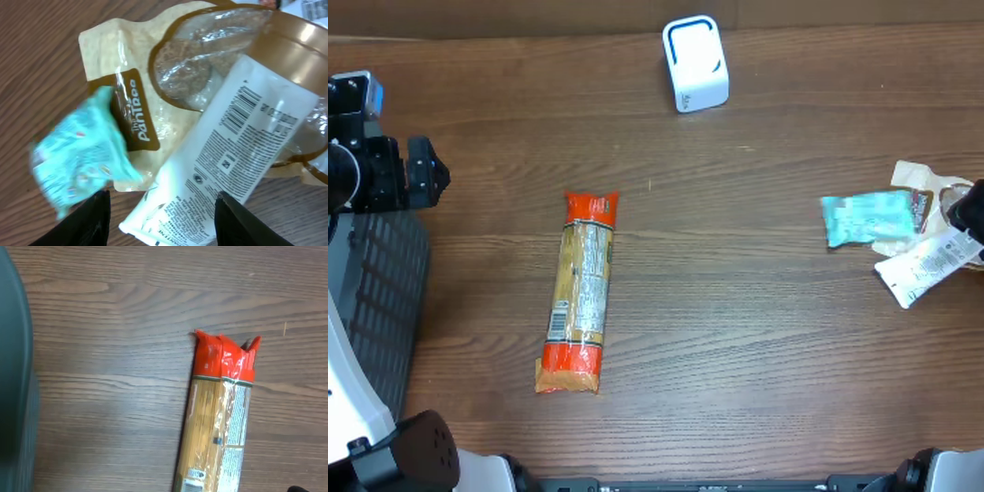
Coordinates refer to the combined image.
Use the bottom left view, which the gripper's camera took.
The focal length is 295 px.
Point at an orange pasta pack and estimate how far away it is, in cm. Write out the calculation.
Pixel: (216, 452)
Edges: (179, 442), (243, 452)
Size in the image = √((243 - 179)² + (452 - 442)²) = 65 px
True size ≈ 8.2 cm
Distance = focal length × true size / size in the image = 295 × 8.2 / 65 = 37.2 cm
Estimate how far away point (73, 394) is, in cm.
39.2
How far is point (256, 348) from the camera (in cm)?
37.8
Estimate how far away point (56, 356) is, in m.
0.389
